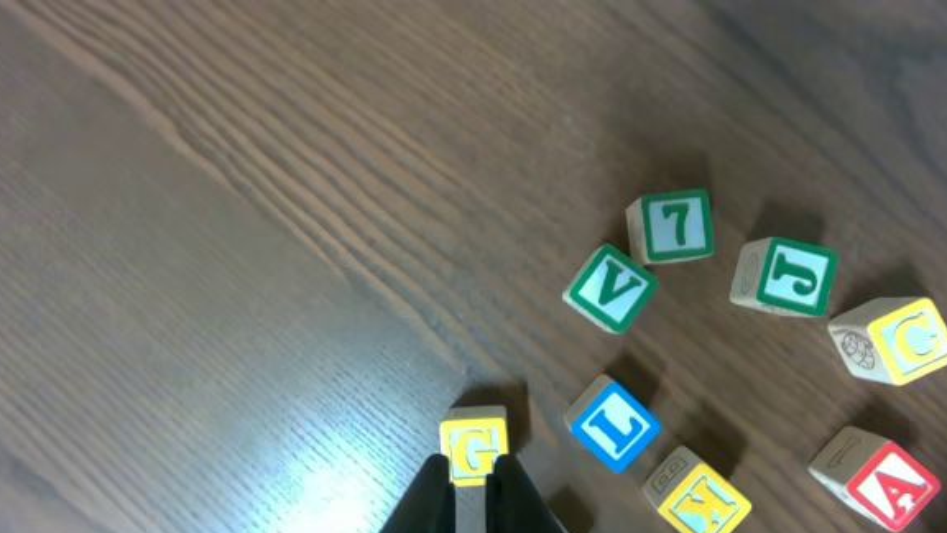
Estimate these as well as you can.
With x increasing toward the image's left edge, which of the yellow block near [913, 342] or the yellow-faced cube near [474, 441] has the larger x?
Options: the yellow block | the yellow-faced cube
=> the yellow-faced cube
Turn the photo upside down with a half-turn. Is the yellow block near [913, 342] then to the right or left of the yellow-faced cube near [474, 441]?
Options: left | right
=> left
